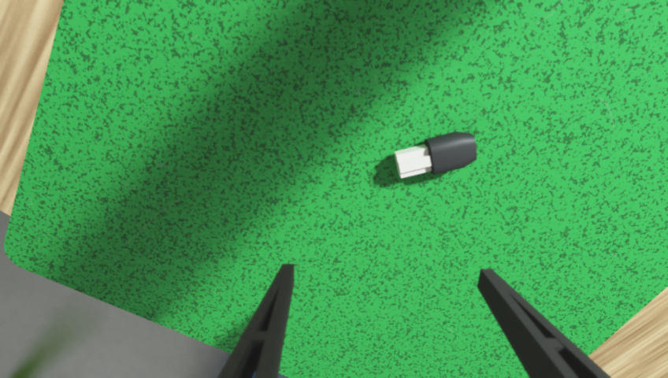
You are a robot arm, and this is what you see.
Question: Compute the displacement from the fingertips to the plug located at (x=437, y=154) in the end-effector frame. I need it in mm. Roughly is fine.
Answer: 32 millimetres to the right; 16 millimetres up; 71 millimetres forward

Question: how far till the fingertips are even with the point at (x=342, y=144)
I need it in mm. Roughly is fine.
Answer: 84 millimetres

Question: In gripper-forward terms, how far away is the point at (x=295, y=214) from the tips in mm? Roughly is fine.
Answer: 85 millimetres

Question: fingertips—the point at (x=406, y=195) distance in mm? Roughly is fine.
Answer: 88 millimetres

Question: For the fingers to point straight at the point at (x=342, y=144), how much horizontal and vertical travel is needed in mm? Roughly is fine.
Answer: 11 millimetres to the left; 18 millimetres up

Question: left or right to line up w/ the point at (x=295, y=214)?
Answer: Left

